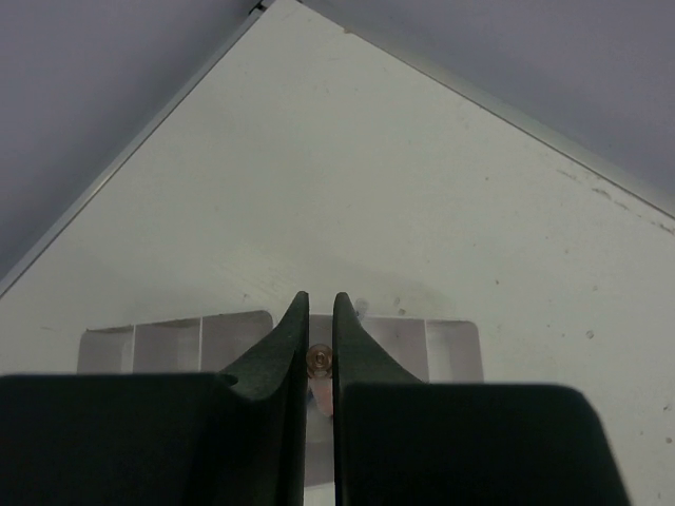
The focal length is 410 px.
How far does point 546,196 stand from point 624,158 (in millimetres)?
105

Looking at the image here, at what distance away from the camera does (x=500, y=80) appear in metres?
0.450

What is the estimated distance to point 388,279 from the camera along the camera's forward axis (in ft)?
1.272

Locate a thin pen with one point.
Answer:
(320, 371)

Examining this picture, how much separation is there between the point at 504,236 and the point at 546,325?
9.3cm

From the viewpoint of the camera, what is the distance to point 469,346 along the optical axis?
1.008 feet

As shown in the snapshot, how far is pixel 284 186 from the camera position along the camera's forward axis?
0.409 metres

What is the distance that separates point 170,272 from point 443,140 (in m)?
0.304

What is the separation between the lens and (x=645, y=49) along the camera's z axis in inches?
13.46

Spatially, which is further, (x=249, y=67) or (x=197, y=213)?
(x=249, y=67)

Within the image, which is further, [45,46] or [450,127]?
[450,127]

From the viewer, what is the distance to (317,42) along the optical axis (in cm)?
46.1

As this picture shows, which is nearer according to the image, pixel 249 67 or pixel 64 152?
pixel 64 152

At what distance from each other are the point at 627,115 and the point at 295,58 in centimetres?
34.6

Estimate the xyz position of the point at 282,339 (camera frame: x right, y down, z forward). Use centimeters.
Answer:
(-1.6, 2.1, 10.5)

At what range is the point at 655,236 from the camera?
417mm

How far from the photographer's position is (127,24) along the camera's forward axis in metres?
0.368

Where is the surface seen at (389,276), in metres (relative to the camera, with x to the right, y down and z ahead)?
(0.043, 0.019, 0.389)
